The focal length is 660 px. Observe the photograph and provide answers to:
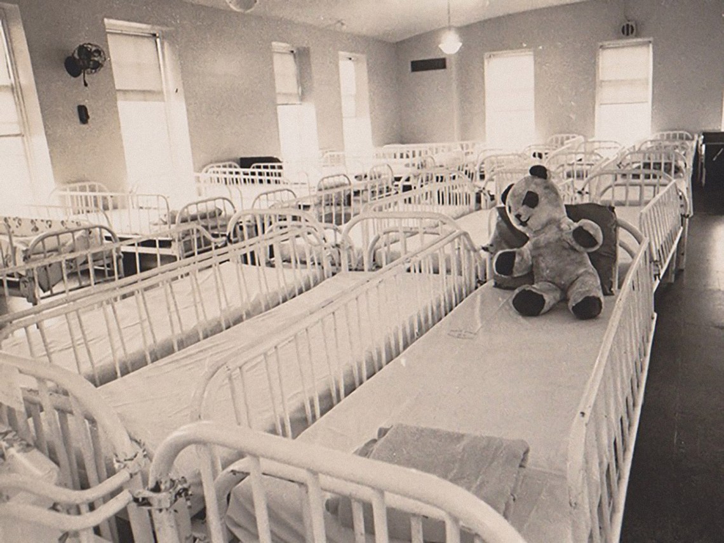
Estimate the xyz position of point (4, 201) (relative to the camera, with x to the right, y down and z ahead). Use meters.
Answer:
(-2.94, -0.58, 5.44)

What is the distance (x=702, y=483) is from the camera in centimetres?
219

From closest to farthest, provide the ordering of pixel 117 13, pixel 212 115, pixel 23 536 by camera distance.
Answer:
pixel 23 536, pixel 117 13, pixel 212 115

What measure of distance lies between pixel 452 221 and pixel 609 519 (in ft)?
6.28

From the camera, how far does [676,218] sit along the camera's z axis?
4477mm

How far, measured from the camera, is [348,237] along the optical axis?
3664 millimetres

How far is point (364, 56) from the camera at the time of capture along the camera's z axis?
9.69 meters

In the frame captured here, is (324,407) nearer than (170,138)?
Yes

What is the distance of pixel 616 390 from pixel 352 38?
832 cm

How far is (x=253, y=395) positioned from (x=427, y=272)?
3.95 ft

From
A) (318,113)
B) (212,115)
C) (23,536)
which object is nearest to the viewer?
(23,536)

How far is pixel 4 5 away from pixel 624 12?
7.54 meters

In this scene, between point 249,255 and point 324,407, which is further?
point 249,255

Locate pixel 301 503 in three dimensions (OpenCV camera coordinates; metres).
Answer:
(-0.11, 0.41, 1.18)

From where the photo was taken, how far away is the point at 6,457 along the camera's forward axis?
53.0 inches

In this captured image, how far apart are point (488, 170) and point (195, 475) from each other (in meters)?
5.76

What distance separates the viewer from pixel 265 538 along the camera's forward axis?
109cm

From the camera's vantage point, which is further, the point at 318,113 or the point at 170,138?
the point at 318,113

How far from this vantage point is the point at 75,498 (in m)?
1.10

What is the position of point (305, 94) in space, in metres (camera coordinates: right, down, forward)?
(-0.74, -2.31, 8.63)

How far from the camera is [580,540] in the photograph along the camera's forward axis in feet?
4.42

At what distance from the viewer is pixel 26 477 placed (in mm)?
1090

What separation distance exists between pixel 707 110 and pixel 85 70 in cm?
761
